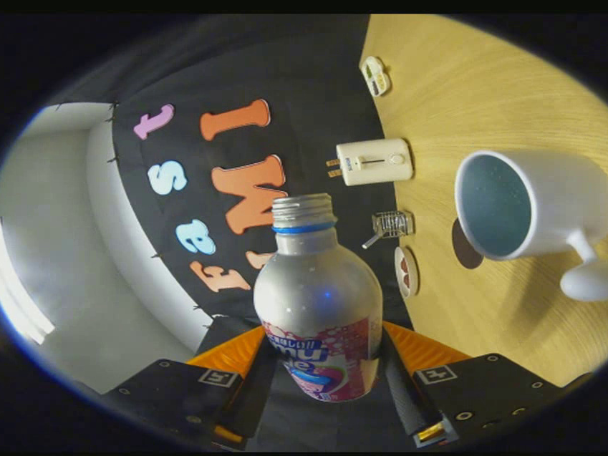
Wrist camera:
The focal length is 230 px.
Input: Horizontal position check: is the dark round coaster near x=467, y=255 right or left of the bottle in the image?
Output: Right.
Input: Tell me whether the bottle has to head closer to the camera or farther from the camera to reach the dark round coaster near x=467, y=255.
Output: Farther.
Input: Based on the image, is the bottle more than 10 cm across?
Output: No.
